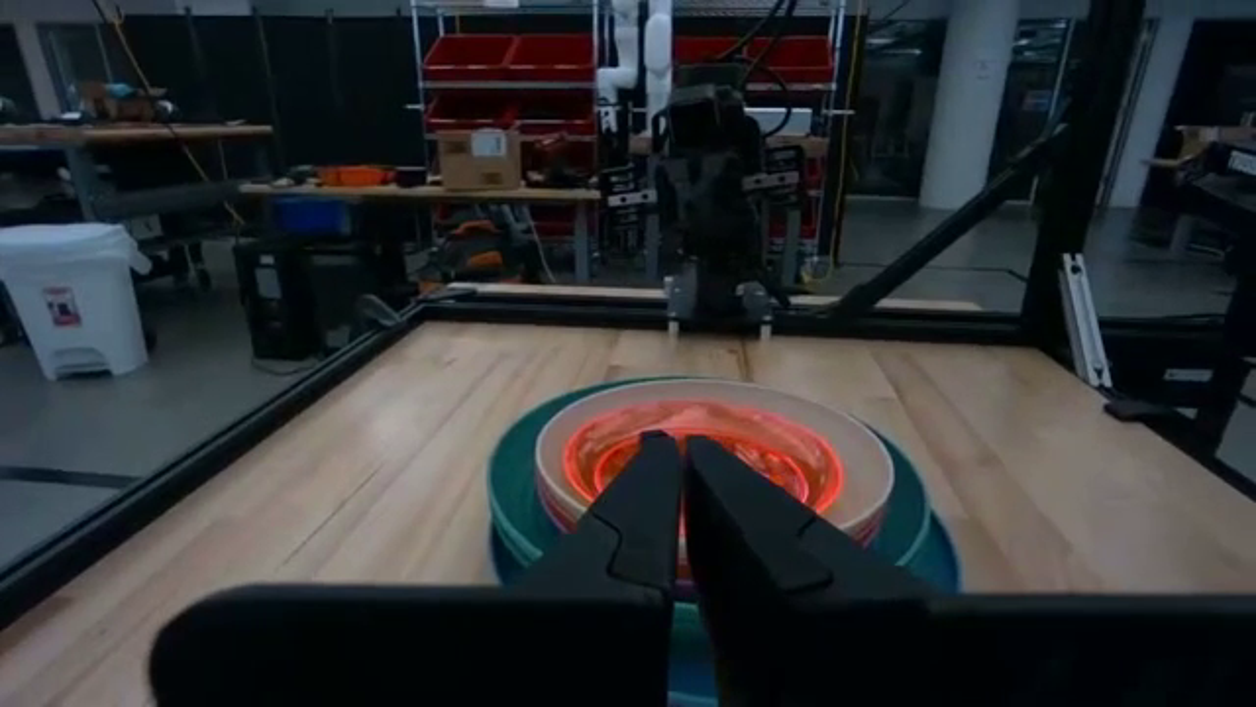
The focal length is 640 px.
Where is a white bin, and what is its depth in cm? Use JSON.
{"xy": [67, 264], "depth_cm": 280.7}
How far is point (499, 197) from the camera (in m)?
2.859
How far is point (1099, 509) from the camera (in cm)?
41.5
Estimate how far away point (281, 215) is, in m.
3.144
